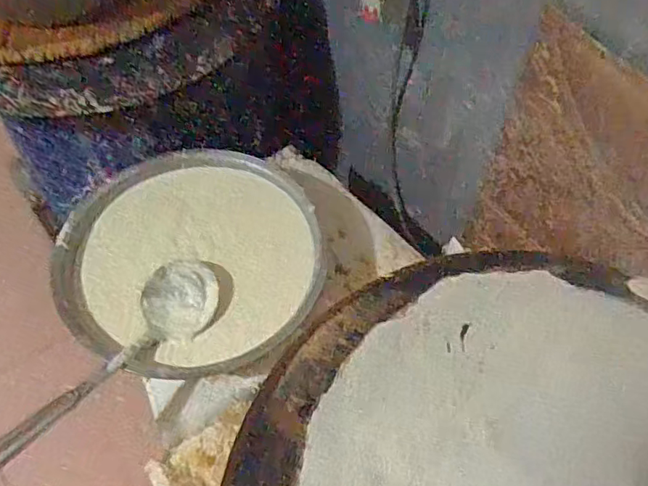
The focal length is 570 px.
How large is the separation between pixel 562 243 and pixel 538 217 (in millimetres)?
51

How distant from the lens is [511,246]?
2.812ft

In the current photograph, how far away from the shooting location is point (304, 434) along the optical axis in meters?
0.467

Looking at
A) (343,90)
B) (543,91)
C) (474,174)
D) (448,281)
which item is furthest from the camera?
(343,90)

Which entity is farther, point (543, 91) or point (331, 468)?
point (543, 91)

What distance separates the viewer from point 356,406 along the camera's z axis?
1.571 feet

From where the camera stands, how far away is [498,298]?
21.19 inches

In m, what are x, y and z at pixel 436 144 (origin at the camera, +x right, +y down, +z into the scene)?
(0.192, -0.168, 0.966)

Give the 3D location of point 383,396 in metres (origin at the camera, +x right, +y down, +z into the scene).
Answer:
(0.051, 0.131, 0.485)

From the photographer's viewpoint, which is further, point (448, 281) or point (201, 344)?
point (201, 344)

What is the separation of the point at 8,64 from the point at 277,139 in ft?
1.440

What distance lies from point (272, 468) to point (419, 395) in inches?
5.36

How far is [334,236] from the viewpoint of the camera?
2.915 ft

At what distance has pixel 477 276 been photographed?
1.837 feet

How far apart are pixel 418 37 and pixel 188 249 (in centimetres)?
47.4

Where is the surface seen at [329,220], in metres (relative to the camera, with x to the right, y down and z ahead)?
(0.008, -0.035, 0.899)

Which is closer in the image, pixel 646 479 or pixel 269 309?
pixel 646 479

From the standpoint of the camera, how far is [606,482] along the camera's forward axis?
17.43 inches

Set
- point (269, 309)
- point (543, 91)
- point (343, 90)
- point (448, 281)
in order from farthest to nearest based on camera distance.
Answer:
point (343, 90)
point (269, 309)
point (543, 91)
point (448, 281)

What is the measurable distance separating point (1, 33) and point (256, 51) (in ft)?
1.246

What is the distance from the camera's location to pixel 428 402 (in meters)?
0.480

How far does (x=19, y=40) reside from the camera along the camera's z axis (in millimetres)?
772

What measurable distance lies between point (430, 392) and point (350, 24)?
0.704m
